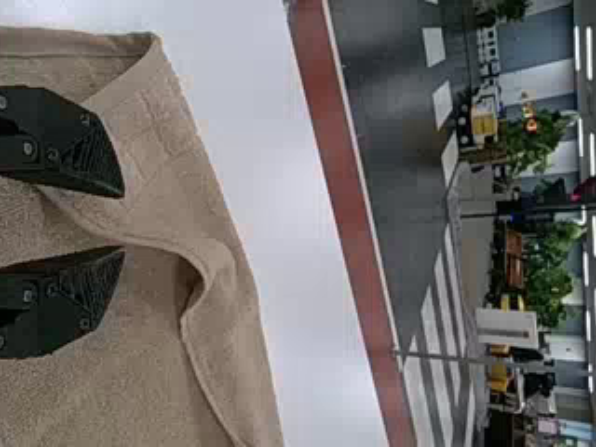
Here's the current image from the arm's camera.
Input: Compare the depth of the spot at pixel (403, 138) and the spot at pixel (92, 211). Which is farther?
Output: the spot at pixel (403, 138)
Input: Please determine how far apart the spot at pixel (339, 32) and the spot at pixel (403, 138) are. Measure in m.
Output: about 1.8 m
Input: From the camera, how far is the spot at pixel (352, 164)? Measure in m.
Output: about 3.0 m
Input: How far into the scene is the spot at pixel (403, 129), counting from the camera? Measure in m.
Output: about 4.5 m
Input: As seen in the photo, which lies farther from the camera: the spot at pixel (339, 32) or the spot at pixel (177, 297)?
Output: the spot at pixel (339, 32)
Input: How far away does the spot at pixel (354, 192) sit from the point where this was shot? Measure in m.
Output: about 3.0 m
